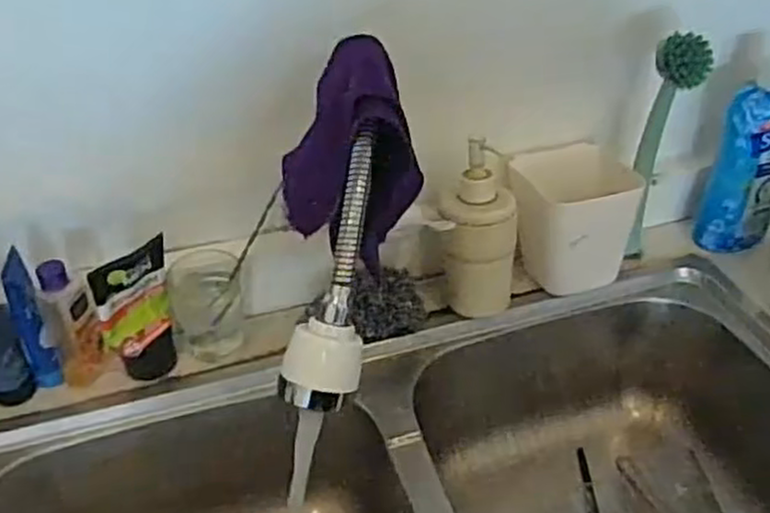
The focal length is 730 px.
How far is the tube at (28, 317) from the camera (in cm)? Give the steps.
Edge pixels: (9, 249), (58, 386)
Actual size ≈ 12.7 cm
Apparent size = √((58 - 9)² + (386 - 249)²) = 145 px
Distance = focal length × actual size / apparent size = 730 × 12.7 / 145 = 63.9 cm
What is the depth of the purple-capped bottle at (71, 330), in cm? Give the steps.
Edge pixels: (54, 258), (84, 387)
Actual size ≈ 11.9 cm
Apparent size = √((84 - 54)² + (387 - 258)²) = 132 px
Distance = focal length × actual size / apparent size = 730 × 11.9 / 132 = 65.8 cm
